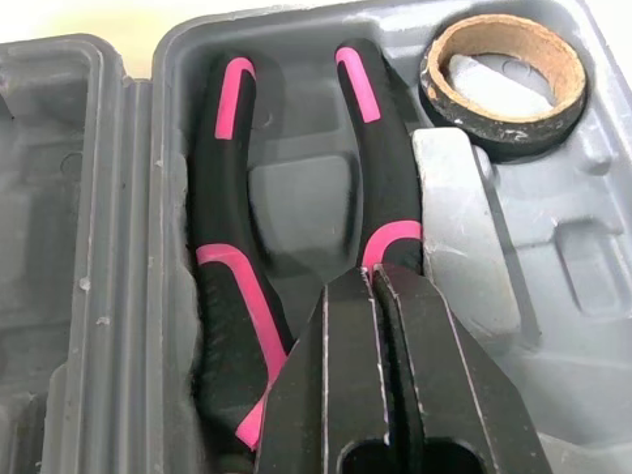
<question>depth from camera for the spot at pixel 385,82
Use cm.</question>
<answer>around 12.2 cm</answer>
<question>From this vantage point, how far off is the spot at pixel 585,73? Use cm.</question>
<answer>around 11.8 cm</answer>
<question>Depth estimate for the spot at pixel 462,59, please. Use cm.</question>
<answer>around 12.8 cm</answer>
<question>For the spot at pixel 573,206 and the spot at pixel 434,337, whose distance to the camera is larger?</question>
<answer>the spot at pixel 573,206</answer>
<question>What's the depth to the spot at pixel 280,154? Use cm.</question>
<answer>around 12.5 cm</answer>
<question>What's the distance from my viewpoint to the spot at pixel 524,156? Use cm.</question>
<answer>around 11.9 cm</answer>
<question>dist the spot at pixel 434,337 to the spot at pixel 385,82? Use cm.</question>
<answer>around 7.3 cm</answer>
